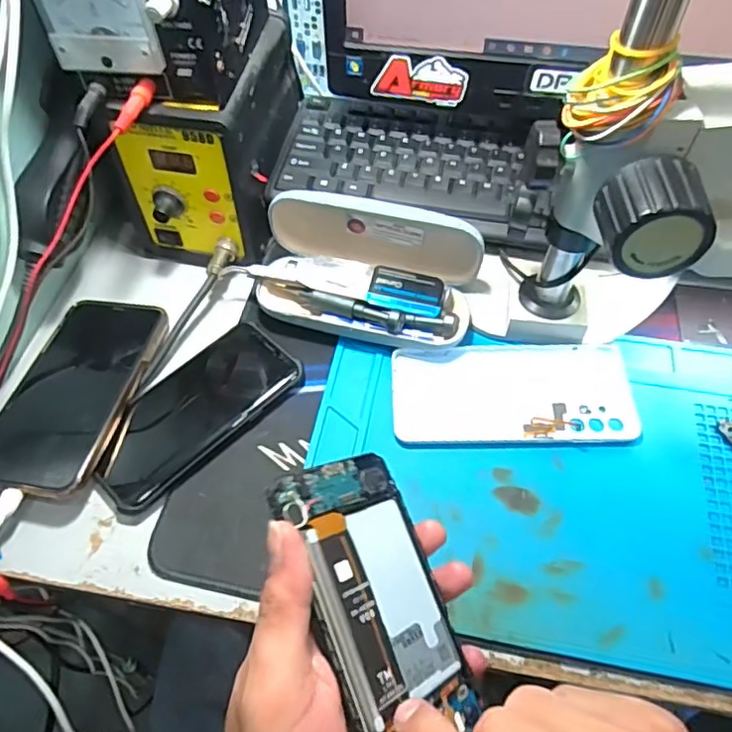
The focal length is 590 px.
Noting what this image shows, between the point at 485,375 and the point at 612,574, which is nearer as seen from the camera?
the point at 612,574

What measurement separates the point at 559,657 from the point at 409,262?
29.1 centimetres

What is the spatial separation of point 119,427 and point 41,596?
0.469 feet

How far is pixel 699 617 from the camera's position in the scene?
33.3cm

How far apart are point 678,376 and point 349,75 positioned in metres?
0.329

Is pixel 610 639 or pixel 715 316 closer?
pixel 610 639

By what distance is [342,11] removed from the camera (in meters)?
0.414

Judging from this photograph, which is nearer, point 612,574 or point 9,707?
point 612,574

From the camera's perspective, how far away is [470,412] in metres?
0.406

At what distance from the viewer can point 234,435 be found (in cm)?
39.8

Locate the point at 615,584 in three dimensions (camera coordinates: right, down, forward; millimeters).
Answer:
(146, 128, 342)

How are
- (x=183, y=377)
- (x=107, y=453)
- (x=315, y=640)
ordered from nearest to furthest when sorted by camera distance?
1. (x=315, y=640)
2. (x=107, y=453)
3. (x=183, y=377)

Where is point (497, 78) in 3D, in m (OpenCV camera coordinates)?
(0.096, -0.210, 0.430)

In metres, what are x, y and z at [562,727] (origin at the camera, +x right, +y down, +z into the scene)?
(0.069, 0.127, 0.206)

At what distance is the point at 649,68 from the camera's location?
0.281 meters

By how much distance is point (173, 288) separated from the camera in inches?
19.01

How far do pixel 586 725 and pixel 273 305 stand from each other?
13.00 inches

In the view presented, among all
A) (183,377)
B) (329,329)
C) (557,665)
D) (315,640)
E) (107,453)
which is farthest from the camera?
(183,377)

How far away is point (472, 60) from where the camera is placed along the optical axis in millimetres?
422

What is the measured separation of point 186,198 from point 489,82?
24.0cm

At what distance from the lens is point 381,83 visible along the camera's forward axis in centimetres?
44.5

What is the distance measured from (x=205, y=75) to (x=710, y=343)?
0.396 metres

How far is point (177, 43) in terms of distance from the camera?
0.354 metres
